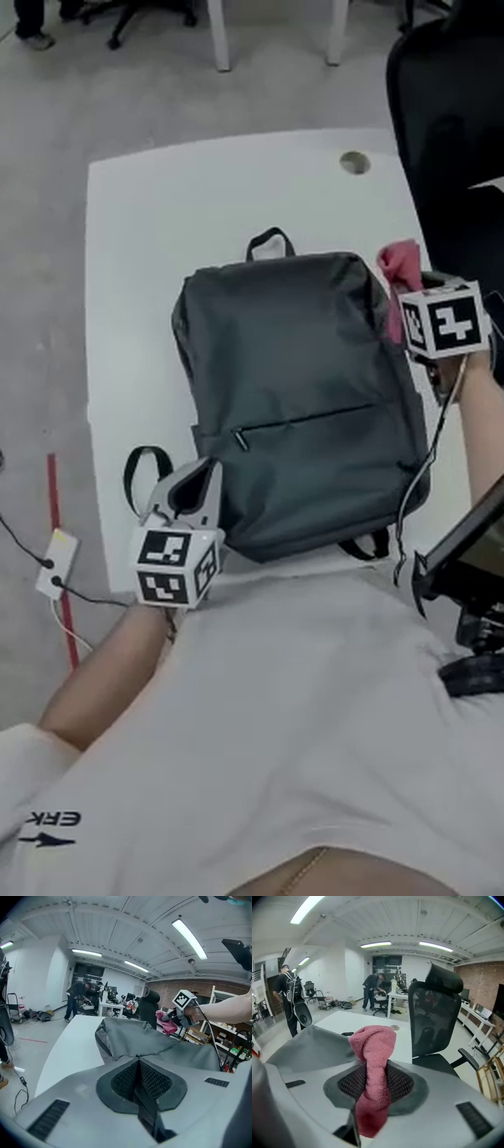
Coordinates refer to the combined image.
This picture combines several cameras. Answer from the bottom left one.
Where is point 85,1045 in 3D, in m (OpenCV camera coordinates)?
(-0.164, 0.096, 0.285)

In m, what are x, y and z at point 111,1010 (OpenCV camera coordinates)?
(-0.568, -0.464, 2.996)

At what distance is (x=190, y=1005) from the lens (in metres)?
0.245

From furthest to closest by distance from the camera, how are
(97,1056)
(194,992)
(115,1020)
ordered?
(194,992) > (115,1020) > (97,1056)

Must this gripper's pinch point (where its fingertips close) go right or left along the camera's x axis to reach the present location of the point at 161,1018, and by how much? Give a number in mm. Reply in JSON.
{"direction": "right", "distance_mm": 169}

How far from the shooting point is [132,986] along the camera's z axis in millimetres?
4667

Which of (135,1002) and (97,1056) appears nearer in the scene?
(97,1056)

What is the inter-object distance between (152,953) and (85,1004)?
290.3 centimetres

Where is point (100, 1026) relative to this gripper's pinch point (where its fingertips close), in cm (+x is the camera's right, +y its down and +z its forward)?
(-11.9, -3.8, 16.8)

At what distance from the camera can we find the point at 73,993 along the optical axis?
1867 mm

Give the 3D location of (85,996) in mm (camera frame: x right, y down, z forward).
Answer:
(-1400, -863, 2411)

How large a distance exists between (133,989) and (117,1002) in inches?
134.86

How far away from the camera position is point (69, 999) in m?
1.811

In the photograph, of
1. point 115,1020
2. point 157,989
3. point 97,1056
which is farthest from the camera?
point 157,989

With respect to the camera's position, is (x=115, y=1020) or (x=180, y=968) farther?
(x=180, y=968)

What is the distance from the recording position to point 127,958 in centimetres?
279.3

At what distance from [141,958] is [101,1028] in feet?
12.418

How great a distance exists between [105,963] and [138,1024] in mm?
4862

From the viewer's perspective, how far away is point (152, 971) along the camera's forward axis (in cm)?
337.9

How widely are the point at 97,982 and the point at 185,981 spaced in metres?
4.872

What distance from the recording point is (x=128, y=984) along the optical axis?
4.582 metres

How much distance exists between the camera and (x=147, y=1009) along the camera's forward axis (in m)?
0.837

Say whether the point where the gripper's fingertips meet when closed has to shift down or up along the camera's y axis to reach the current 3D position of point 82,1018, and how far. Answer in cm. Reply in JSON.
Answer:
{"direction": "up", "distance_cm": 8.1}

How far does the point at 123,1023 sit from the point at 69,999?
222.8 centimetres

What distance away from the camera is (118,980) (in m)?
4.374

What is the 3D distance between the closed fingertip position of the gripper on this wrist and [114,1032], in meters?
0.130

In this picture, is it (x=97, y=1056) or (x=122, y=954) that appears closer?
(x=97, y=1056)
